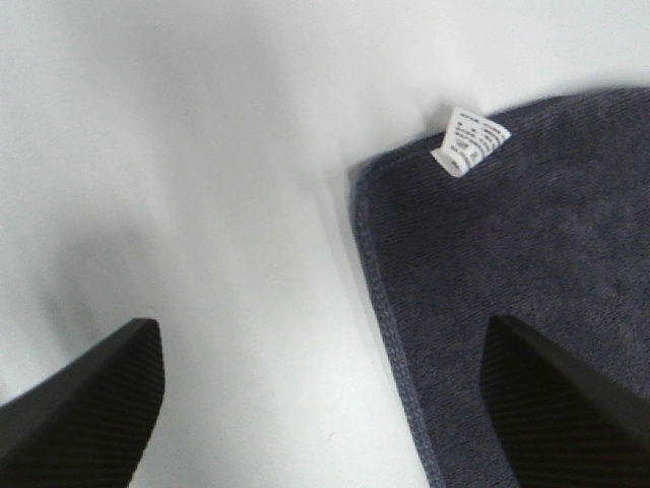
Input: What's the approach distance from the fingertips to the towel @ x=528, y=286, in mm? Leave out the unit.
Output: 75
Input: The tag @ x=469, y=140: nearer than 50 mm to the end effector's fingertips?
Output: No
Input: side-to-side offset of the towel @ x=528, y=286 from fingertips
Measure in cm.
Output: right: 8.3
